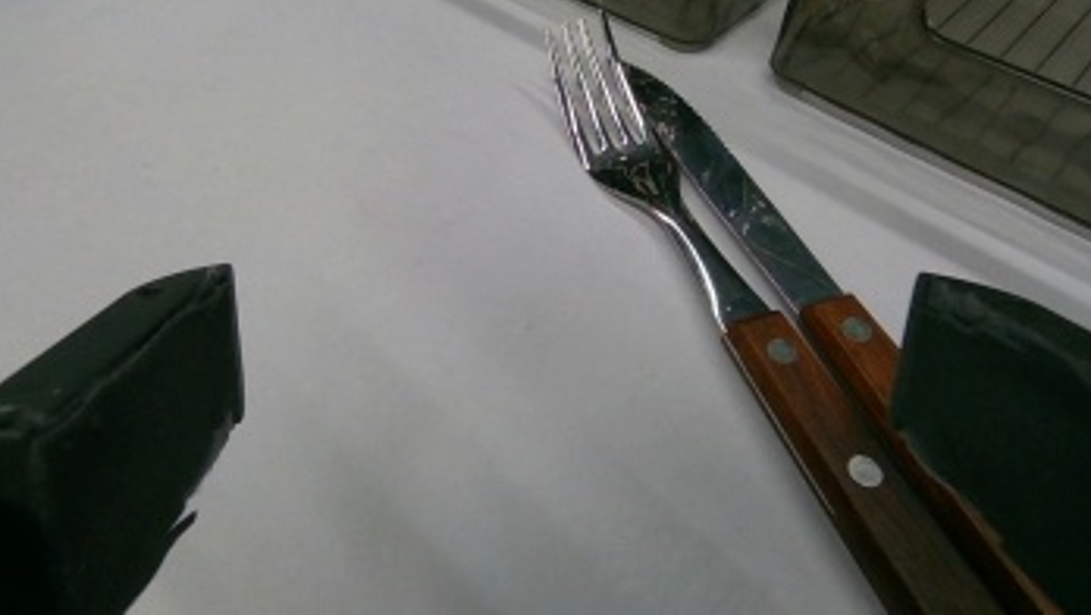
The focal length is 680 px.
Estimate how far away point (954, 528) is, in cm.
11.5
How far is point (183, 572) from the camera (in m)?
0.123
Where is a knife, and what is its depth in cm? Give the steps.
Position in the image: (854, 340)
Edge pixels: (822, 350), (870, 315)
Span in the image = sqrt((870 - 822)**2 + (350 - 315)**2) = 59 px
Physical span ~ 1.3 cm
Distance = focal length * physical span / span in the image = 680 * 1.3 / 59 = 15.0 cm
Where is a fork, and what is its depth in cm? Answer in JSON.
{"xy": [907, 560], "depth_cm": 11.1}
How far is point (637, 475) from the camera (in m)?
0.131
